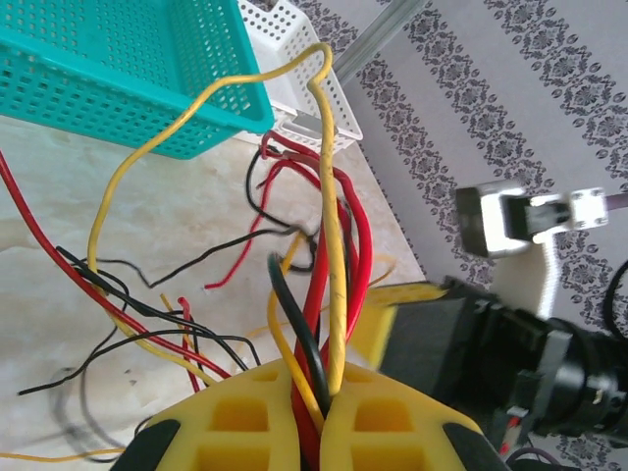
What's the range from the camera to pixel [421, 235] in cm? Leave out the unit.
76.2
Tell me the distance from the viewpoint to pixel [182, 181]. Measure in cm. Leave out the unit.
40.6
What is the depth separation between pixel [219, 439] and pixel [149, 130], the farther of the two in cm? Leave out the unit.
29.2
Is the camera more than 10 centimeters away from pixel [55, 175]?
yes
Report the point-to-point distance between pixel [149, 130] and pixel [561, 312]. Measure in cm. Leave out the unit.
64.4
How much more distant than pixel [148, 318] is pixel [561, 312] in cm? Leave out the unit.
30.2
